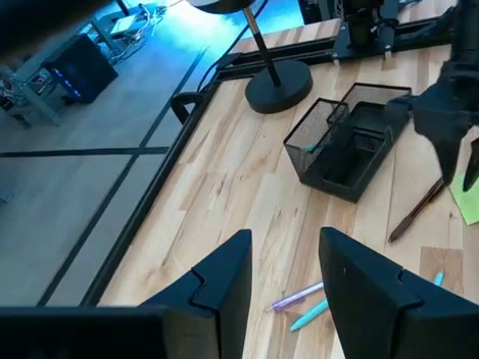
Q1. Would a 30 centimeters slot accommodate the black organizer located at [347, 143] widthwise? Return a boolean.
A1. True

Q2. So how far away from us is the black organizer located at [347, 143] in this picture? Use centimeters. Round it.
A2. 56

